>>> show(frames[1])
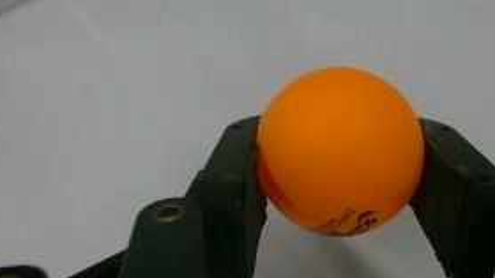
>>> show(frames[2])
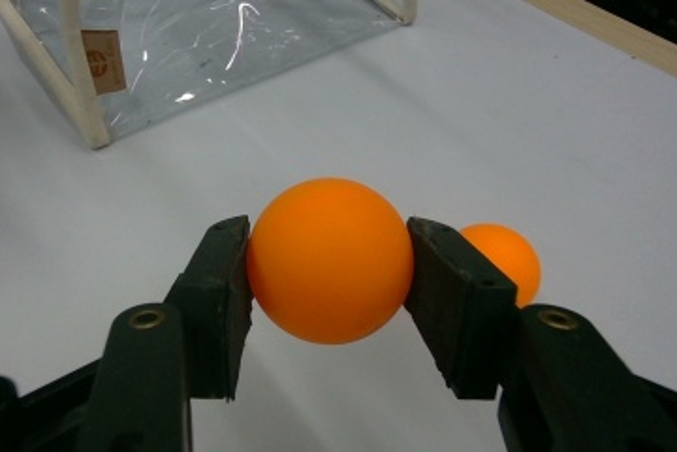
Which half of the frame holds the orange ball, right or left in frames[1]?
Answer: right
